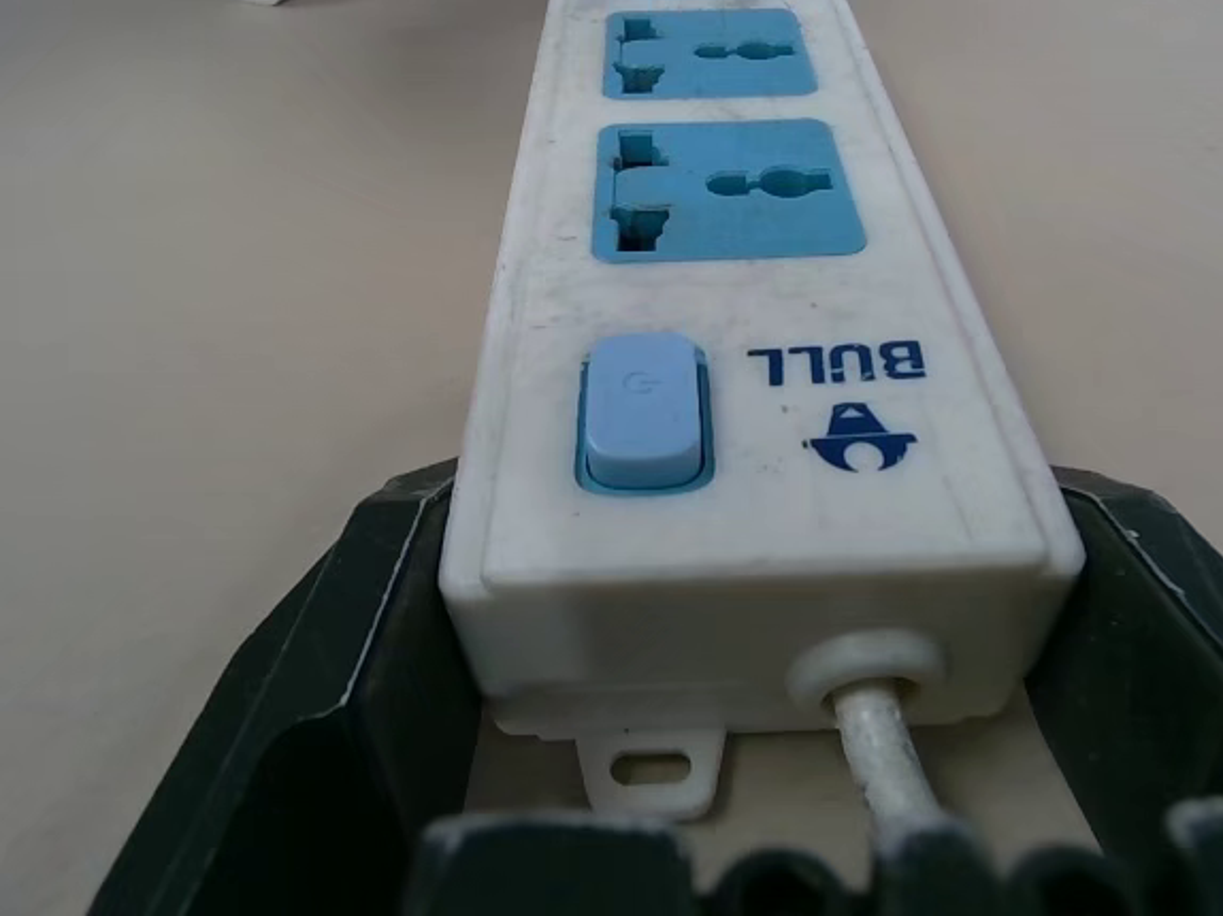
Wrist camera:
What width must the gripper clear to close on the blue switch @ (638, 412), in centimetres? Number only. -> 1.0
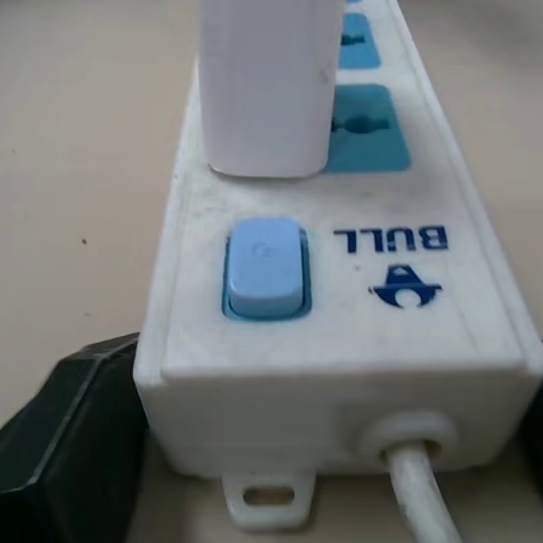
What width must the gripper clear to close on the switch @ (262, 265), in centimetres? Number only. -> 1.2
